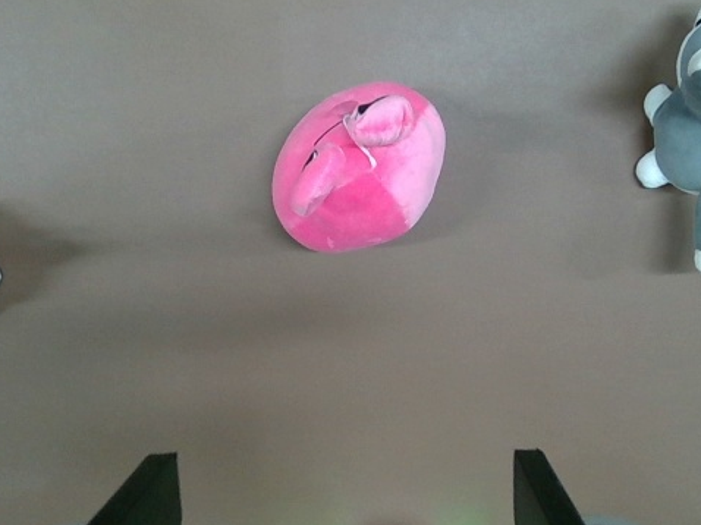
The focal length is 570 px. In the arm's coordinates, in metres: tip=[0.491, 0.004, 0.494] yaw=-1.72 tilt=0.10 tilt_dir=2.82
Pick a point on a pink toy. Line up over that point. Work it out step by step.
Pink toy: at (360, 166)
Spot straight below the gripper: (376, 231)
Error right in the image ≈ -0.013 m
Error up in the image ≈ 0.064 m
Image right, in the arm's axes = (cos(yaw), sin(yaw)) = (cos(-1.72), sin(-1.72)) = (-0.149, -0.989)
Image up, in the arm's axes = (-sin(yaw), cos(yaw)) = (0.989, -0.149)
Move = error right × image right + error up × image up = -0.013 × (-0.149, -0.989) + 0.064 × (0.989, -0.149) = (0.065, 0.003) m
Target = tip + move = (0.491, 0.004) + (0.065, 0.003) = (0.556, 0.007) m
Length of the move = √(0.065² + 0.003²) = 0.065 m
Lined up to begin with (within 0.02 m)? 0.065 ≥ 0.02, so no
